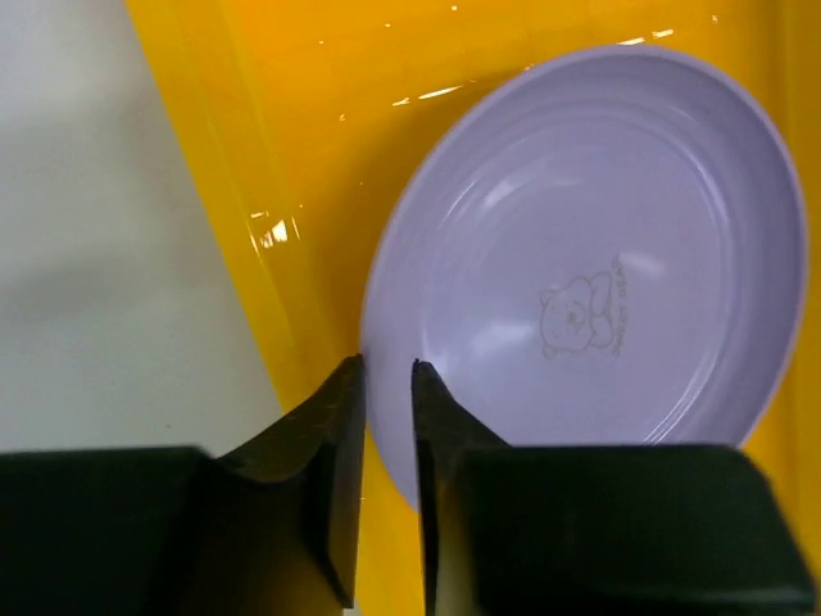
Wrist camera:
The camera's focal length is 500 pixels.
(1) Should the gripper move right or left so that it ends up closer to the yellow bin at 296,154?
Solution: left
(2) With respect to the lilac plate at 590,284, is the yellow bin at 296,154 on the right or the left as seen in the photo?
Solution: left
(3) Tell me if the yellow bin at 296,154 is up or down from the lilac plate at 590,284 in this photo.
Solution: up
